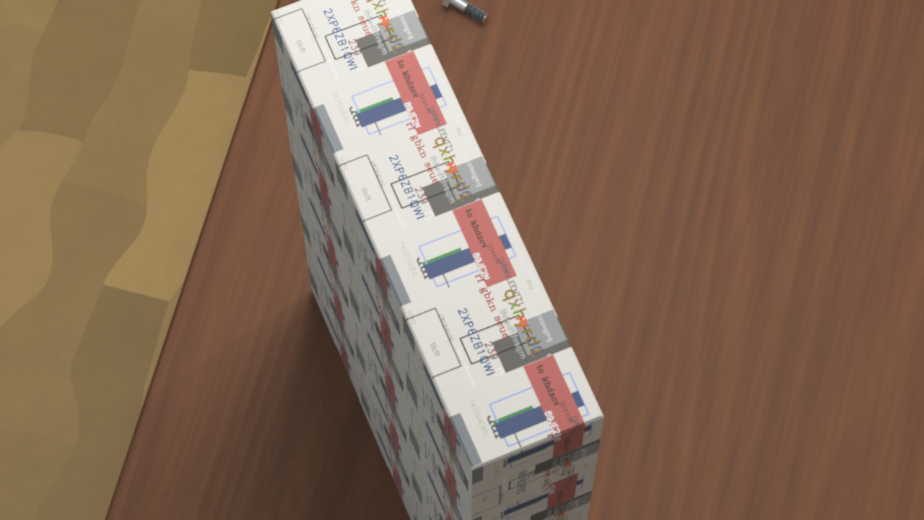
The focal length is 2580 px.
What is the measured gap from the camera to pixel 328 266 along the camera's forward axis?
113.7cm

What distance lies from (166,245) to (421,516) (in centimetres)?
84.8

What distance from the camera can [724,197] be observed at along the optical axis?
1274 mm

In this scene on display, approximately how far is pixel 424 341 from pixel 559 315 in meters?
0.323

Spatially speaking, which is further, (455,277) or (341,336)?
(341,336)

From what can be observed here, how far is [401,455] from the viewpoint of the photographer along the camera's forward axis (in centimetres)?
113.7

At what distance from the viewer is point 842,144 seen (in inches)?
50.56

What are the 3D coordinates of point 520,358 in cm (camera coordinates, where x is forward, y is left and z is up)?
(93.0, -2.1, -3.5)

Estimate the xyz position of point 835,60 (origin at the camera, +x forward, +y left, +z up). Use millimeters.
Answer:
(1302, -188, 101)

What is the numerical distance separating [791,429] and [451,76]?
0.809 feet

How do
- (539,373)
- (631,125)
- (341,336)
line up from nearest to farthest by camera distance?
1. (539,373)
2. (341,336)
3. (631,125)

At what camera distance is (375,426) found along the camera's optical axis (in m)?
1.206

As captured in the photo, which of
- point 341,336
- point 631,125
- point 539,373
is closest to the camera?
point 539,373

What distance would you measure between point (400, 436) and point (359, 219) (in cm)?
17.9

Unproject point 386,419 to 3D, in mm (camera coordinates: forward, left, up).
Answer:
(1142, 33, -71)

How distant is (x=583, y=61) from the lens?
1.301 m

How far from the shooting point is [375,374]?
3.653 feet

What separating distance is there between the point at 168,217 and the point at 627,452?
81.9cm

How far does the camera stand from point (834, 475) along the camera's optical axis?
48.06 inches

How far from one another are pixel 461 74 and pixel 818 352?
0.227 m

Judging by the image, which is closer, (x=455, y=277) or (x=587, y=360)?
(x=455, y=277)

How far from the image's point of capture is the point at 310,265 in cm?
121.6
